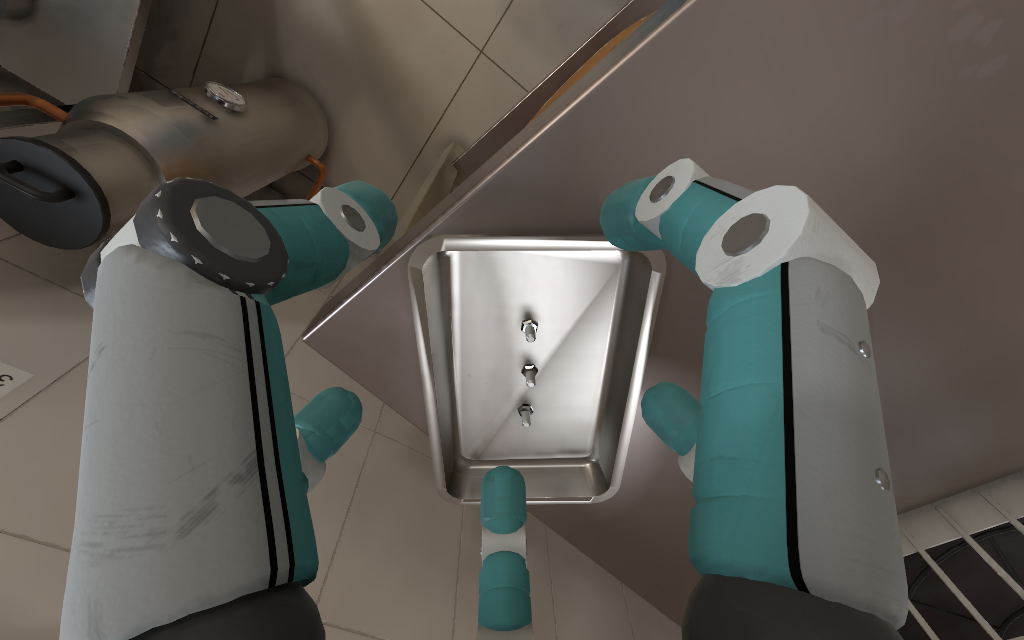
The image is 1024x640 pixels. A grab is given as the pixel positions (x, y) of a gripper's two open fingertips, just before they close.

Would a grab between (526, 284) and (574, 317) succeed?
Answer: No

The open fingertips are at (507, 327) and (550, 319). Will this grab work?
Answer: Yes

